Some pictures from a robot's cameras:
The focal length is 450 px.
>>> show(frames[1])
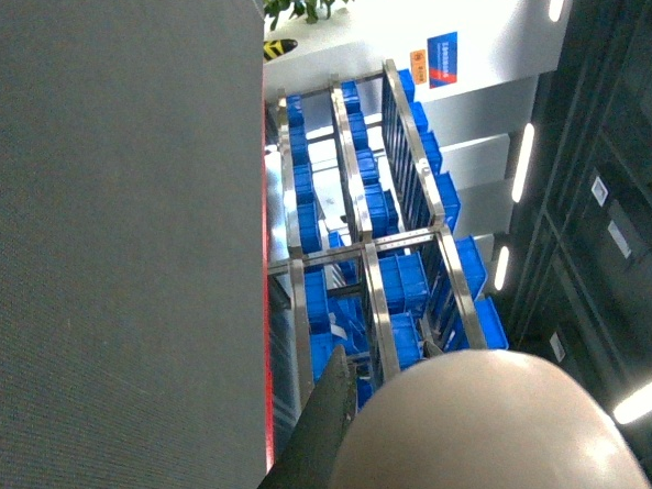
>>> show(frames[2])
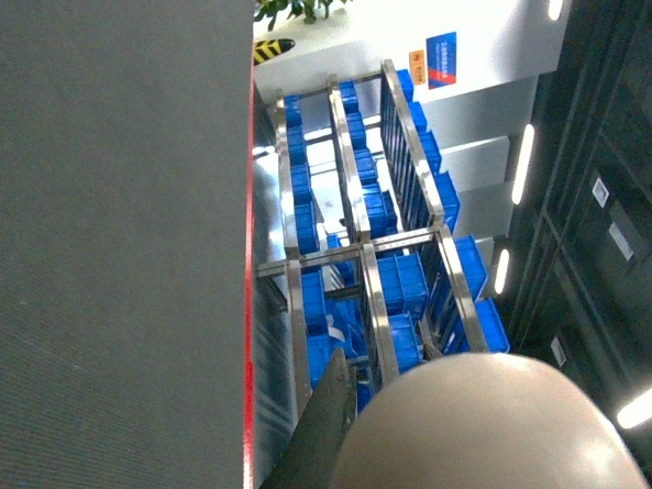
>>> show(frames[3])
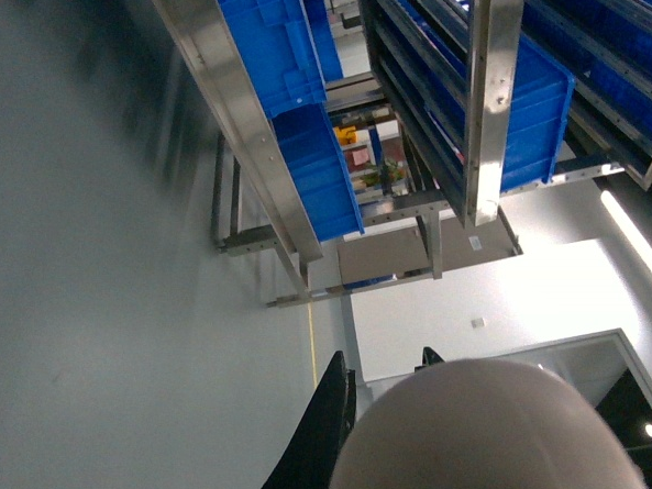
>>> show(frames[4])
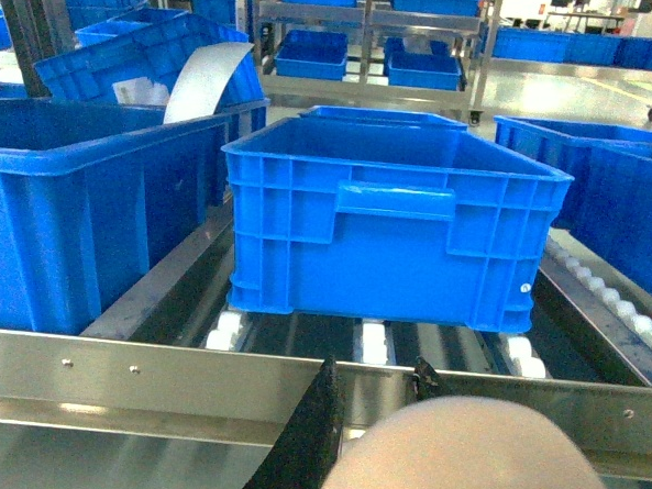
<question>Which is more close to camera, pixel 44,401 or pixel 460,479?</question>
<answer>pixel 460,479</answer>
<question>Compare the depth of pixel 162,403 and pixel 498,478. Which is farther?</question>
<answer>pixel 162,403</answer>
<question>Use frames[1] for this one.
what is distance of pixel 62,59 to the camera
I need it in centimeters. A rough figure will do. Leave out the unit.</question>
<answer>34</answer>
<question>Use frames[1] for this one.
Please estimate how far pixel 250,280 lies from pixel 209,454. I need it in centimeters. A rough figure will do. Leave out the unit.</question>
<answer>30</answer>
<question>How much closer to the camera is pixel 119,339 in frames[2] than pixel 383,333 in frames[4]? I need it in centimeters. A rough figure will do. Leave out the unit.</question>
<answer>10</answer>
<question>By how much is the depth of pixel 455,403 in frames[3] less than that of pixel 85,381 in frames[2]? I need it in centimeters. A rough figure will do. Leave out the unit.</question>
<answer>22</answer>
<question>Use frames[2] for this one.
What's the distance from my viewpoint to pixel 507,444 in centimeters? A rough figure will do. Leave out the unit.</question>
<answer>7</answer>
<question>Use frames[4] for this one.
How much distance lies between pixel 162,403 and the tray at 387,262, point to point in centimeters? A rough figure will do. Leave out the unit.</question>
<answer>24</answer>
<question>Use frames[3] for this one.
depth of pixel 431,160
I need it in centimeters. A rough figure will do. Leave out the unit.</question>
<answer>155</answer>
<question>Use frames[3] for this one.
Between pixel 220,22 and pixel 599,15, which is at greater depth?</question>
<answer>pixel 599,15</answer>
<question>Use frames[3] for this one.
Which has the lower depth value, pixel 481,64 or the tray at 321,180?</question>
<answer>pixel 481,64</answer>
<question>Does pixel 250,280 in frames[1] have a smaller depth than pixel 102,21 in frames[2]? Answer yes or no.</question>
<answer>no</answer>
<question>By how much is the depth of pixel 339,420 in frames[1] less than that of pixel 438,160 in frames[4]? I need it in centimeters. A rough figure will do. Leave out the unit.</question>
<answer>71</answer>
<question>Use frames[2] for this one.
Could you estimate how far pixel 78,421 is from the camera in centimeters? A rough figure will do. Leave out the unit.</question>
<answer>28</answer>
